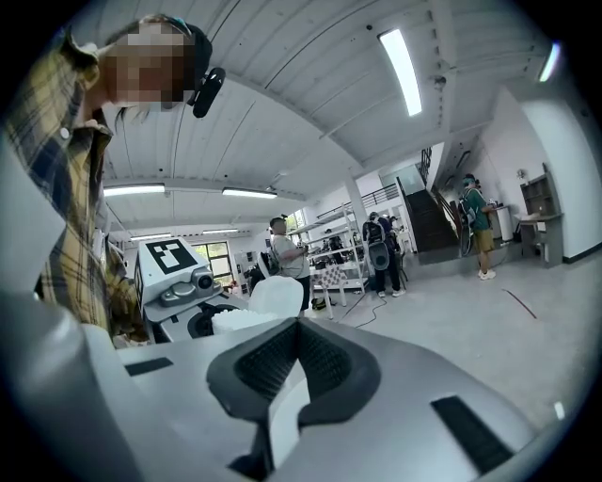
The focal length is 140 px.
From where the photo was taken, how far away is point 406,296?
1999 mm

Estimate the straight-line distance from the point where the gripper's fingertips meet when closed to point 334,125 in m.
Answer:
2.568

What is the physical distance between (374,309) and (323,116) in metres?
2.923

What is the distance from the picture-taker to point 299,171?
287.2 centimetres

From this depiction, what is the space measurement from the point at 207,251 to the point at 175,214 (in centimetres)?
181.8

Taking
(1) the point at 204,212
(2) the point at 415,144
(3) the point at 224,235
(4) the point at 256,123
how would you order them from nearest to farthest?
(4) the point at 256,123 → (2) the point at 415,144 → (1) the point at 204,212 → (3) the point at 224,235

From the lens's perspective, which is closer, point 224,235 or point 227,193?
point 227,193

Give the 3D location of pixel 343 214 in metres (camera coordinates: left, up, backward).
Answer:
(-0.954, 0.734, -3.055)

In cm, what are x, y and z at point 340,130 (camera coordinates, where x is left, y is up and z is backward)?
(-62.4, 186.6, -186.1)

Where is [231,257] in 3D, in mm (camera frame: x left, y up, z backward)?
(2399, -359, -4661)

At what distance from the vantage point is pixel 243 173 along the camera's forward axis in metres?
2.436

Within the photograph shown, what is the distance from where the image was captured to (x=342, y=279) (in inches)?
95.33

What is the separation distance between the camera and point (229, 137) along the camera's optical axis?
155.6 cm

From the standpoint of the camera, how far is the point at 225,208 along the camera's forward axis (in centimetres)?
354.4

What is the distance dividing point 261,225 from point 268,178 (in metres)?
2.450

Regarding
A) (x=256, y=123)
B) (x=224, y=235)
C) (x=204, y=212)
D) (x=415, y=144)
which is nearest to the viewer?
(x=256, y=123)

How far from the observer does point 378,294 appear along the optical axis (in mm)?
2389

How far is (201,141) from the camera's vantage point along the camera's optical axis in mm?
1430

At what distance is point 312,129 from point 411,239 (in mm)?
4593

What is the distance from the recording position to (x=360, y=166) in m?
2.770

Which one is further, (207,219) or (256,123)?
(207,219)

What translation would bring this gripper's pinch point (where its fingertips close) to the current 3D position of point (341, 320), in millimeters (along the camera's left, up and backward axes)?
(-613, -1034, -1828)

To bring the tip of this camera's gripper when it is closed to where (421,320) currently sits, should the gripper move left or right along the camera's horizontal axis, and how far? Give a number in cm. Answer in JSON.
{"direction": "right", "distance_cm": 143.7}

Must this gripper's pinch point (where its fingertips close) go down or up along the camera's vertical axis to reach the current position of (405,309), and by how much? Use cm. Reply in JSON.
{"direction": "down", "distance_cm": 82.3}

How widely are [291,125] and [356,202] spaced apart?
86.43 inches

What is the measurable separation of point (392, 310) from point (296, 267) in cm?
153.4

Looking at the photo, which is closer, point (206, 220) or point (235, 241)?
point (206, 220)
